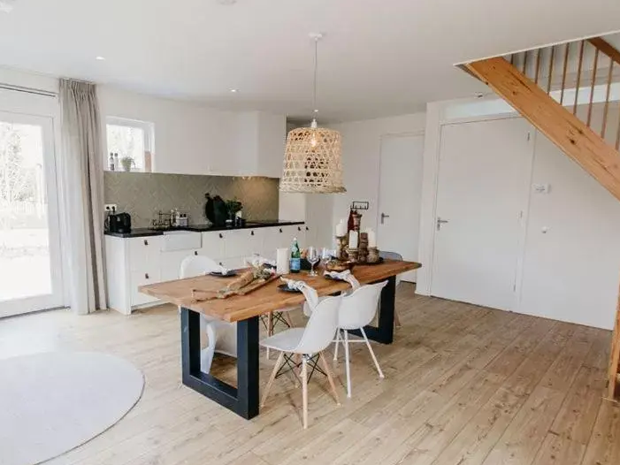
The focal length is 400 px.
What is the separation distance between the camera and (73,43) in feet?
9.96

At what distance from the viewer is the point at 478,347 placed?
3731 mm

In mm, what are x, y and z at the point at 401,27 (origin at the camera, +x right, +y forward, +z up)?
(608, 2811, 1391)

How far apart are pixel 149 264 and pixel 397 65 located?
3249 mm

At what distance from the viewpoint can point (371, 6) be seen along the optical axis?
248 cm

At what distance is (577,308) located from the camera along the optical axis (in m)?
4.46

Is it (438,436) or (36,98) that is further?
(36,98)

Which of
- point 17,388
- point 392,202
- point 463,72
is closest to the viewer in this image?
point 17,388

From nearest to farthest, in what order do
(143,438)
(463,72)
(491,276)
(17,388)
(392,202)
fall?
1. (143,438)
2. (17,388)
3. (463,72)
4. (491,276)
5. (392,202)

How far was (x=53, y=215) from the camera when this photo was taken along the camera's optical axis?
420 centimetres

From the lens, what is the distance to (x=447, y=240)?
5.30 metres

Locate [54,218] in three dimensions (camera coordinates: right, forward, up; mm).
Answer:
(-2800, 4215, 148)

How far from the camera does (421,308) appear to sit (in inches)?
192

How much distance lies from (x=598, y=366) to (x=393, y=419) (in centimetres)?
203

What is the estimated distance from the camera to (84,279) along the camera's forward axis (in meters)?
4.20

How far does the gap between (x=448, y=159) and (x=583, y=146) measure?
2014mm

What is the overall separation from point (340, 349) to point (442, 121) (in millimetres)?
3201

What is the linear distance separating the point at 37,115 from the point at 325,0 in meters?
3.33

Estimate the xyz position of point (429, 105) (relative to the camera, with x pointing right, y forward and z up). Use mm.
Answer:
(1484, 5224, 1598)

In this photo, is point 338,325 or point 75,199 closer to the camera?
point 338,325

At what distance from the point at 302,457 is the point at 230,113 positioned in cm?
470

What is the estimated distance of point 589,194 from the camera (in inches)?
169

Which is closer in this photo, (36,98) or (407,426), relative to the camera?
(407,426)
